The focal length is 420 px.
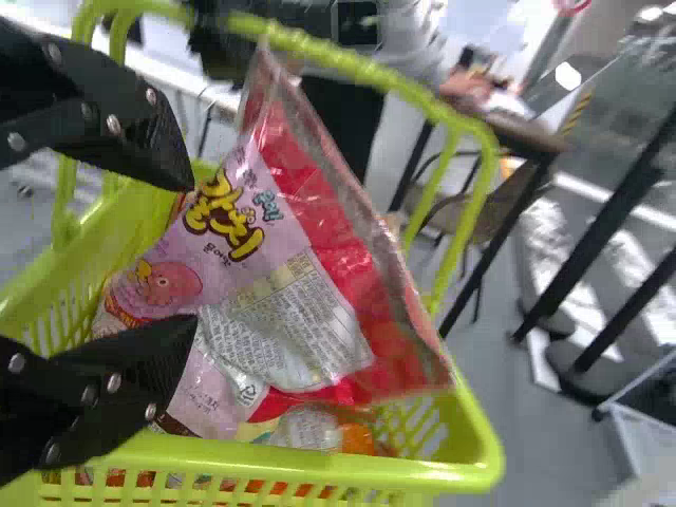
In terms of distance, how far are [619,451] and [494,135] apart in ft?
4.356

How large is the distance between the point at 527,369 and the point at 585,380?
0.264 meters

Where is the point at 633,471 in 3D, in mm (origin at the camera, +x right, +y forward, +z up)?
(993, 1411, -757)

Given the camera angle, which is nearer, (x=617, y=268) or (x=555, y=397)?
(x=555, y=397)

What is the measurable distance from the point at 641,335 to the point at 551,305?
764mm

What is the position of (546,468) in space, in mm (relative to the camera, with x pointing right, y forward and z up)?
(696, 1408, -745)

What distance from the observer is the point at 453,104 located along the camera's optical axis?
1.068m

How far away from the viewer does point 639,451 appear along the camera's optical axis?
1.493 m

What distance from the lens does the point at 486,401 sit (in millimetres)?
1584

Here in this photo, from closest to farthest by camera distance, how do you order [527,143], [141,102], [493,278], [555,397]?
[141,102] → [527,143] → [555,397] → [493,278]

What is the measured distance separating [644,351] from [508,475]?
136.4 cm

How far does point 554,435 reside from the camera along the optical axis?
1.541m

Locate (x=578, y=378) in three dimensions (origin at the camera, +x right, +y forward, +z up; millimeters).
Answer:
(1037, 1817, -564)

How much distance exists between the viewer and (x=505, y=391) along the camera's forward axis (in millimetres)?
1664

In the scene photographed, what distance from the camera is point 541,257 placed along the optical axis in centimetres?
281.3

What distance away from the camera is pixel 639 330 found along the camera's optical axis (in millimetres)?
2368

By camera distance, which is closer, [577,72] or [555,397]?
[577,72]

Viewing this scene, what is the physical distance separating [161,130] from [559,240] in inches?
137.01

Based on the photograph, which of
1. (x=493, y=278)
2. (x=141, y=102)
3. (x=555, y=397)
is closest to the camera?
(x=141, y=102)

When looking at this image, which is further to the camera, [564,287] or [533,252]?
[533,252]

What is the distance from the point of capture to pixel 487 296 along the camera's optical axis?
2.222 metres

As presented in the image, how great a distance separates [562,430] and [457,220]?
35.47 inches

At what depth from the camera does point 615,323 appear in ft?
5.674
